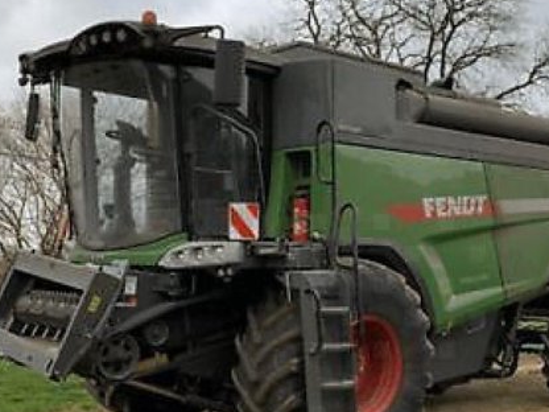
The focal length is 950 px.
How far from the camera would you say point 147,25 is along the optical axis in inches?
254

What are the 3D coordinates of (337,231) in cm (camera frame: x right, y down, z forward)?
(45, 18, 679)

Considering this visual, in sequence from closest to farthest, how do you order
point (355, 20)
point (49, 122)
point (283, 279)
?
point (283, 279), point (49, 122), point (355, 20)

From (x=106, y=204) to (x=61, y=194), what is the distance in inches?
28.7

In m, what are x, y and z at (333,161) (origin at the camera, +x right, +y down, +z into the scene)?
(0.43, -0.32, 6.90)

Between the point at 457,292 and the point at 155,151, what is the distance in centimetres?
282

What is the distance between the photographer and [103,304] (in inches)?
239

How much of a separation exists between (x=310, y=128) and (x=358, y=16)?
3081cm

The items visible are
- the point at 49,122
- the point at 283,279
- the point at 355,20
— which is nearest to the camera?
the point at 283,279

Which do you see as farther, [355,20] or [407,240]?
[355,20]

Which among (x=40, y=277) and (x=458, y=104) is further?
(x=458, y=104)

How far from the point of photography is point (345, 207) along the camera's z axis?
6869mm

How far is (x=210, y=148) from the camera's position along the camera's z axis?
6792 millimetres

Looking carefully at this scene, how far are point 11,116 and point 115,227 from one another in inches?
763

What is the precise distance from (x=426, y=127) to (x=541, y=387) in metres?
3.95

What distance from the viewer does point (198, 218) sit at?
264 inches

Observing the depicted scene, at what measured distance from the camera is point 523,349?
9207 millimetres

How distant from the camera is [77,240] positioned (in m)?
7.23

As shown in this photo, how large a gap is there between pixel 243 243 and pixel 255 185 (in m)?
0.75

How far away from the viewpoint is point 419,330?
22.6 ft

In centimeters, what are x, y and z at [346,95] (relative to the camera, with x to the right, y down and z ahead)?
(54, -82, 709)

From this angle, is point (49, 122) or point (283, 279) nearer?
point (283, 279)

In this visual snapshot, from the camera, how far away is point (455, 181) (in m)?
7.88
